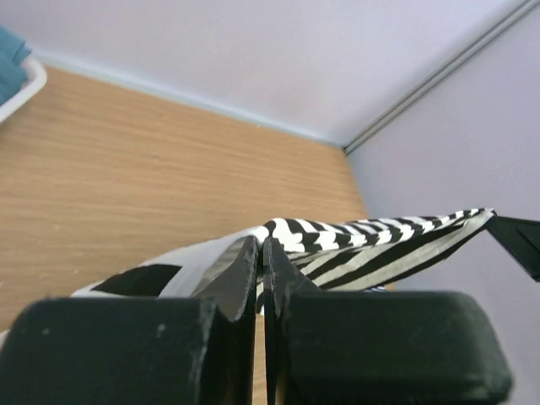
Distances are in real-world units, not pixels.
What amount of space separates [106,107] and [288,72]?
1.320ft

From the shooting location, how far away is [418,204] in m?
0.890

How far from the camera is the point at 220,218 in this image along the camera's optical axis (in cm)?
65.0

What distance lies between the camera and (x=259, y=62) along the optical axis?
72.9cm

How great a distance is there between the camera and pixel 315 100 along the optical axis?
877mm

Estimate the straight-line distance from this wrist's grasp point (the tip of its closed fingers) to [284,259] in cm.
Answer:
3.6

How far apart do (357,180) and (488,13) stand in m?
0.527

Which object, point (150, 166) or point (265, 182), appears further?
point (265, 182)

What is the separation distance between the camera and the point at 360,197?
38.95 inches

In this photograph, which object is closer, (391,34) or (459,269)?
(391,34)

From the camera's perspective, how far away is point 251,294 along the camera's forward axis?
8.6 cm

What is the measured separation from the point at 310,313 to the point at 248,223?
0.654m

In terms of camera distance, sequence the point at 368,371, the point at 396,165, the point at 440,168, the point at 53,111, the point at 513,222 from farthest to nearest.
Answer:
the point at 396,165, the point at 440,168, the point at 53,111, the point at 513,222, the point at 368,371

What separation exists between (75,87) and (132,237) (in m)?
0.310

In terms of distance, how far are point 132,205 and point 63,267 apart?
0.144 meters

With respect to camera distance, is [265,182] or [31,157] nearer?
[31,157]

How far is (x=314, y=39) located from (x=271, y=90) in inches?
6.27

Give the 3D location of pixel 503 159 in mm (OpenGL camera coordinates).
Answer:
(526, 103, -741)

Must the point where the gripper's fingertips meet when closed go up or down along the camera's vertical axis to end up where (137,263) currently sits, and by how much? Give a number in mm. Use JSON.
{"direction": "down", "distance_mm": 74}

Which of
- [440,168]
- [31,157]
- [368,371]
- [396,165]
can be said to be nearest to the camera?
[368,371]

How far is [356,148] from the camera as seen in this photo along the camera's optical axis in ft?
3.552

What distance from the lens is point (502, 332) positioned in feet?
2.327

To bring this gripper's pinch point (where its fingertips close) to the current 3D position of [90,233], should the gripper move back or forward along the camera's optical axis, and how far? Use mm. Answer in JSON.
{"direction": "forward", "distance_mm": 346}

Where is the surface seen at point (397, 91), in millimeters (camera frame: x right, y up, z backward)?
(353, 314, -915)

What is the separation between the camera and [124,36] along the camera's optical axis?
612mm

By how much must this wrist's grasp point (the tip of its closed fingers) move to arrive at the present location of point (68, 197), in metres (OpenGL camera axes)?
(-0.305, 0.030, -0.353)

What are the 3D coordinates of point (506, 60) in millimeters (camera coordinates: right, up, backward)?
(544, 332, -755)
